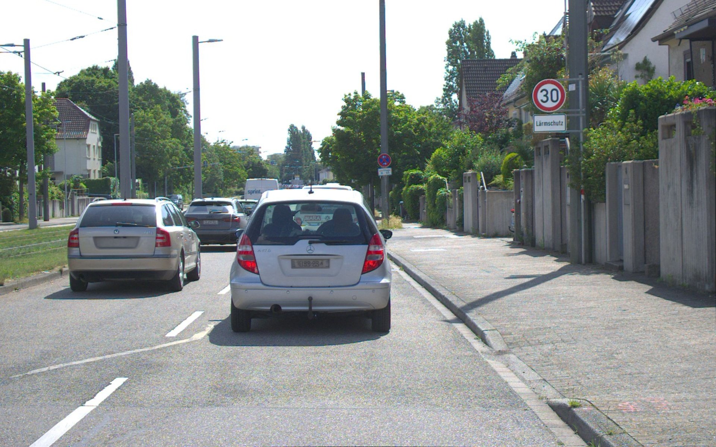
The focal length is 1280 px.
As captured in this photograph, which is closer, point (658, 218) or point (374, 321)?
point (374, 321)

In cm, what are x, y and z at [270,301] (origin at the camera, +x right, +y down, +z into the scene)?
(-87, 84, 1311)

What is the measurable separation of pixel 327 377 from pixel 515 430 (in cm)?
266

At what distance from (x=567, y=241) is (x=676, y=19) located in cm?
1430

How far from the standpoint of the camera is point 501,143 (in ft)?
204

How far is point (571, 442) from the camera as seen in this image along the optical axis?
7949 millimetres

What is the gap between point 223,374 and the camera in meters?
10.7

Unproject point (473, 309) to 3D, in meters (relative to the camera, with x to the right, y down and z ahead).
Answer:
(1.46, 1.11, 15.80)

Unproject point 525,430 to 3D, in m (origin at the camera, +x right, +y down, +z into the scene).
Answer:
(1.12, 1.39, 8.42)

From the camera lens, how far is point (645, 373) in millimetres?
10417

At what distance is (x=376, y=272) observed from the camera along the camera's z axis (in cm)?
1326

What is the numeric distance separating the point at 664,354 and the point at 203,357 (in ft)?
13.7

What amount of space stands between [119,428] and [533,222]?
25359 millimetres

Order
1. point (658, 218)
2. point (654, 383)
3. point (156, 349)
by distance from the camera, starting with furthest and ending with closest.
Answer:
point (658, 218) > point (156, 349) > point (654, 383)

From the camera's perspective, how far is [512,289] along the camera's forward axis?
730 inches

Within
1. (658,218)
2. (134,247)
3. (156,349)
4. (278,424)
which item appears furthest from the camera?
(658,218)

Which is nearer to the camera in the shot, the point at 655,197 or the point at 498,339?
the point at 498,339

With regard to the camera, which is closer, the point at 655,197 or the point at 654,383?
the point at 654,383

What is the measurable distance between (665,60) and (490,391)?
104ft

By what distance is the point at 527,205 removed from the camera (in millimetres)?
34277

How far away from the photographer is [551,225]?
29903mm

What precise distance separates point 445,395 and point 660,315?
17.1 ft

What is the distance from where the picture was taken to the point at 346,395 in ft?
32.0
